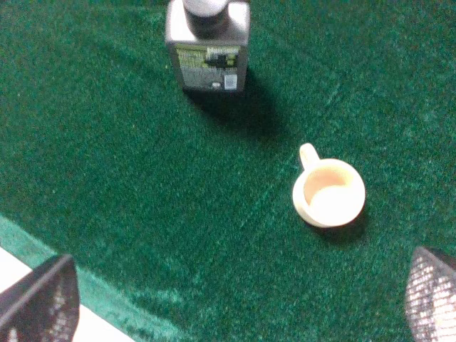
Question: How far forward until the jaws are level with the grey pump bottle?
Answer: Approx. 0.234 meters.

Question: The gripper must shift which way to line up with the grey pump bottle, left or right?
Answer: Left.

